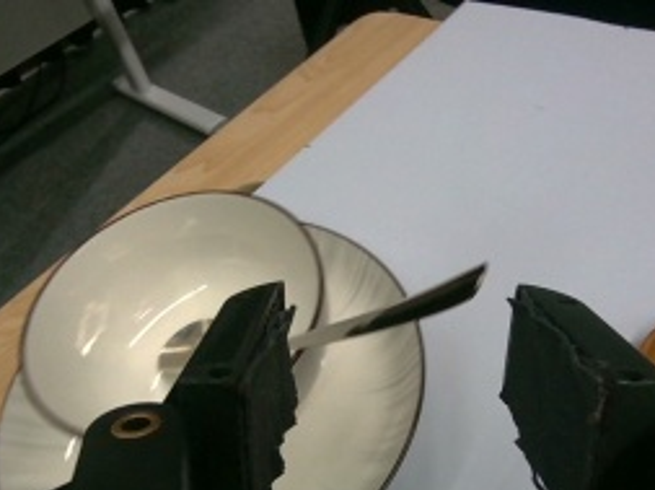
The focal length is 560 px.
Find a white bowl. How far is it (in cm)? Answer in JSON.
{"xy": [203, 245], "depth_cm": 24.1}
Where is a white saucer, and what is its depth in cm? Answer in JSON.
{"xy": [348, 439], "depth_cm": 22.6}
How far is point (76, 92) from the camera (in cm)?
180.4
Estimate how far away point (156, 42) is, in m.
1.917
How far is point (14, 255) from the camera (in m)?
1.367
